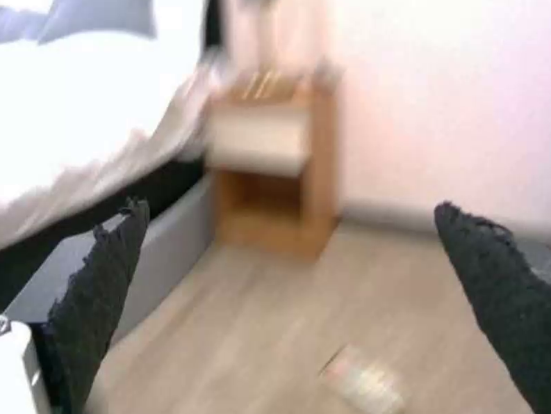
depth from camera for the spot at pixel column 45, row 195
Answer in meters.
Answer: 0.737 m.
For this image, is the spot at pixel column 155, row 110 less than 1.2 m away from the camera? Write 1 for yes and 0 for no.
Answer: 1
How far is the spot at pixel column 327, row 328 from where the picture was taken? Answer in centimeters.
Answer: 95.9 cm.
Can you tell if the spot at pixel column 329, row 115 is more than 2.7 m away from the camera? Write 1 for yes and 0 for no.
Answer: 0
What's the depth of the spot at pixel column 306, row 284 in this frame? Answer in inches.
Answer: 44.3 in.
